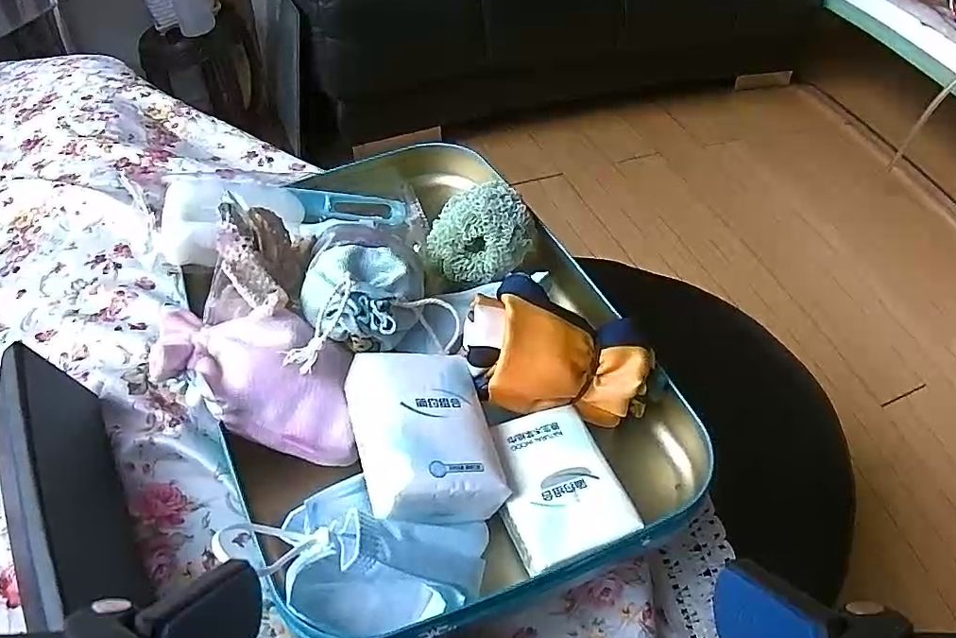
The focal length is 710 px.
Sweeping your eyes across from the right edge, would the pink pouch near (284, 391) be seen before or after the midpoint?
After

If a tape measure were stretched from the pink pouch near (284, 391) to the orange plush near (557, 364), which way would it unroll in the image, right or left?
Right

Seen from the reverse side of a transparent slide of this photo, which side of the orange plush near (557, 364) is the light blue bow pouch near (370, 564) on: right or left?
Right

